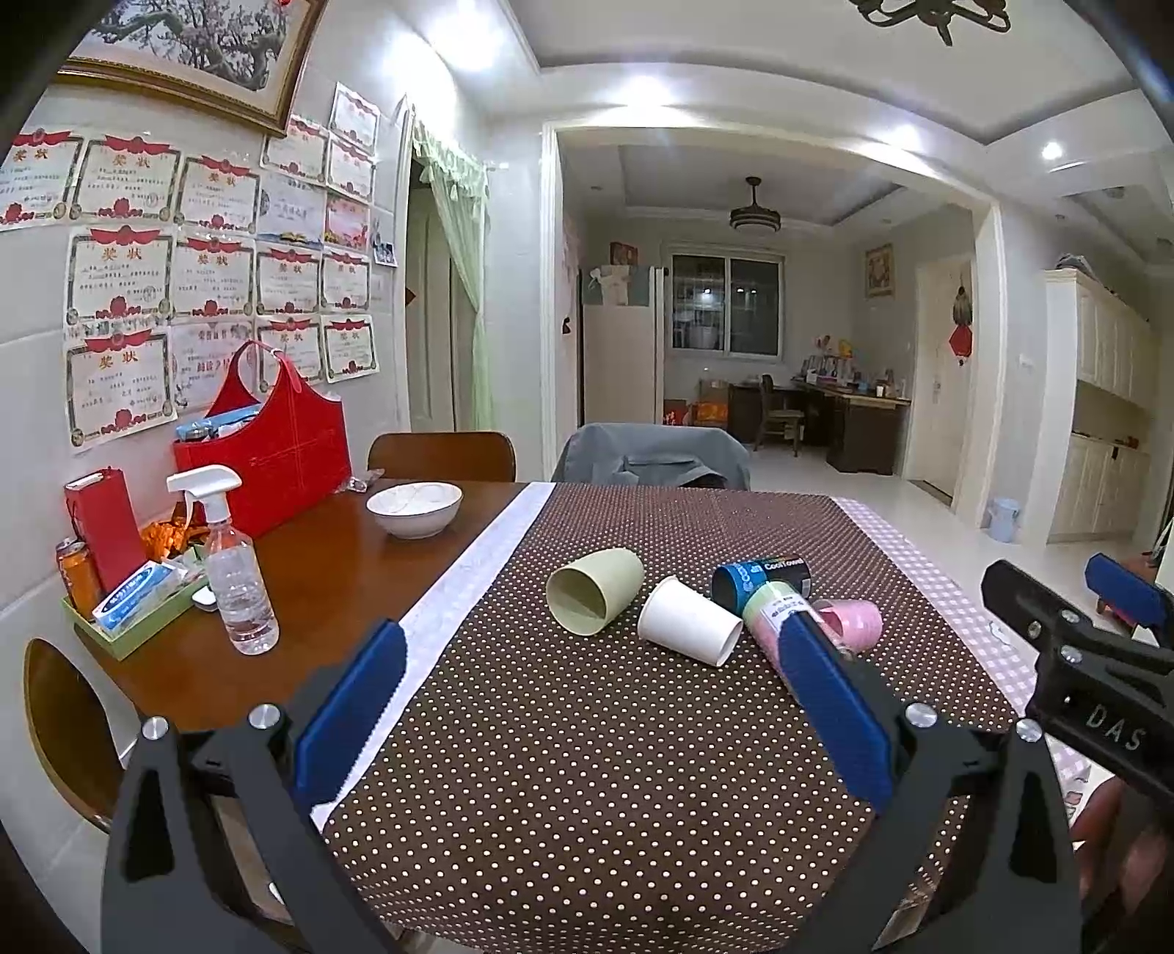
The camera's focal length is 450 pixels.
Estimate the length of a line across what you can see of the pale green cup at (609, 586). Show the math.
Actual span ≈ 11.7 cm
Edge pixels: (551, 614), (643, 570)
Span in the image = sqrt((643 - 551)^2 + (614 - 570)^2) = 102 px
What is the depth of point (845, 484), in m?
3.334
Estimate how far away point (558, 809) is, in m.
0.259
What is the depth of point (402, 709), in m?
0.347
